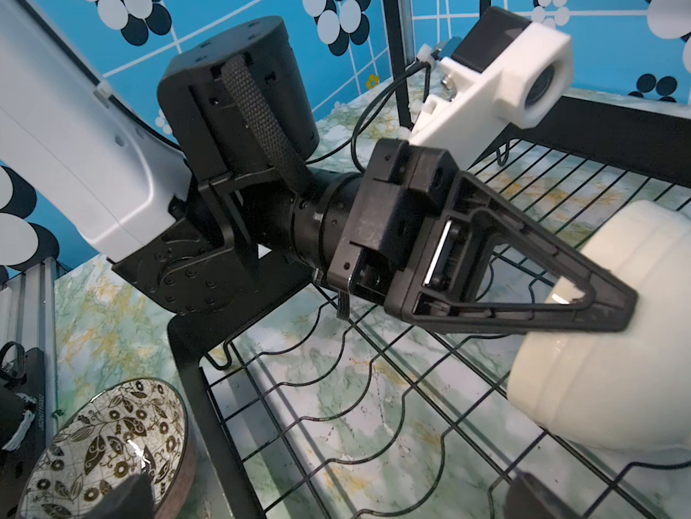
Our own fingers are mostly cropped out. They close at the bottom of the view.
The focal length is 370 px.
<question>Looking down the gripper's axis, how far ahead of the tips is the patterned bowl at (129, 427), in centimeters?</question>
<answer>roughly 15.2 centimetres</answer>
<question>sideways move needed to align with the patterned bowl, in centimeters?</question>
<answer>left 15.5 centimetres</answer>
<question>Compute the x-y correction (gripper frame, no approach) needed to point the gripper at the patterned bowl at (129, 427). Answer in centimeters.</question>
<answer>left 15.5 centimetres, down 14.0 centimetres</answer>
